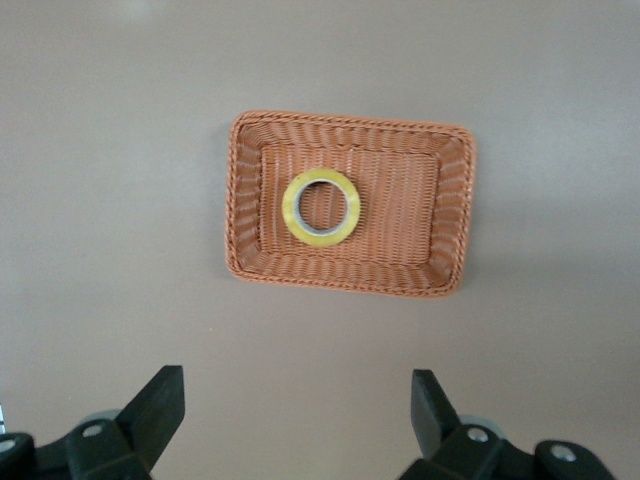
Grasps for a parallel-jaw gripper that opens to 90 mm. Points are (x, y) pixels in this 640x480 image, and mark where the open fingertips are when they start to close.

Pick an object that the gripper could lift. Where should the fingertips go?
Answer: [[330, 221], [343, 245]]

